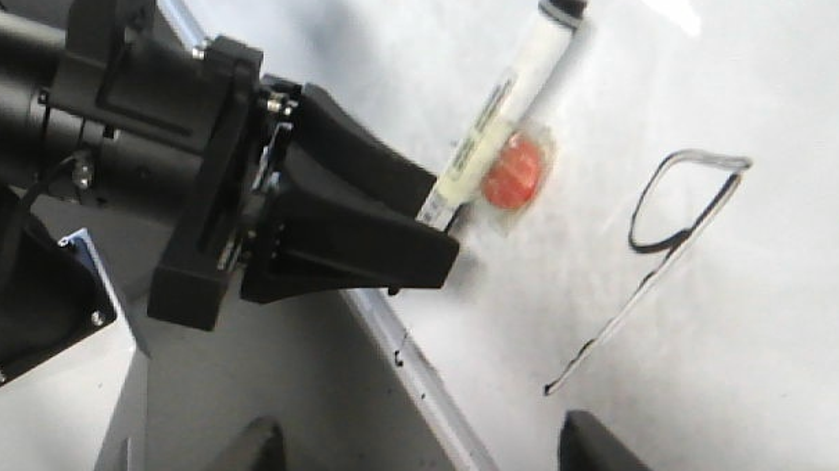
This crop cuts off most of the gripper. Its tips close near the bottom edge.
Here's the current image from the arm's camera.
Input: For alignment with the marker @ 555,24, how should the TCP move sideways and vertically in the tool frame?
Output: 0.044 m right; 0.071 m up
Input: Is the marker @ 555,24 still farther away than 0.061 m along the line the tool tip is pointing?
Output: yes
